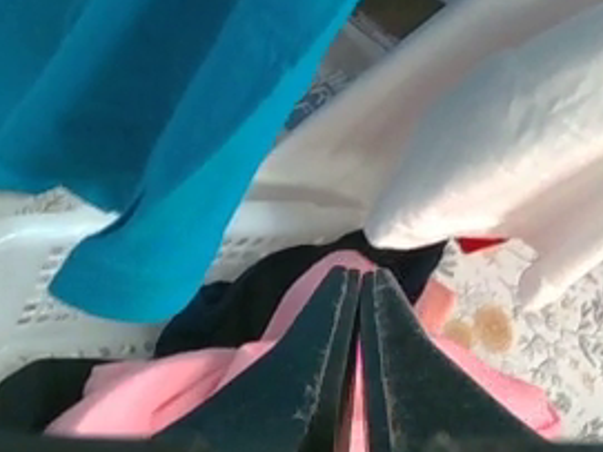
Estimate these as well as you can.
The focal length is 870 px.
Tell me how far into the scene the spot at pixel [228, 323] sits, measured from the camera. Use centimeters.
49.5cm

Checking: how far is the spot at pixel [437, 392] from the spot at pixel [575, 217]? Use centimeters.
31.6cm

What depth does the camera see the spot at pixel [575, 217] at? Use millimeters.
387mm

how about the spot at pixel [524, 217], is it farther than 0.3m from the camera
yes

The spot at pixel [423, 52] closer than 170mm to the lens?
no

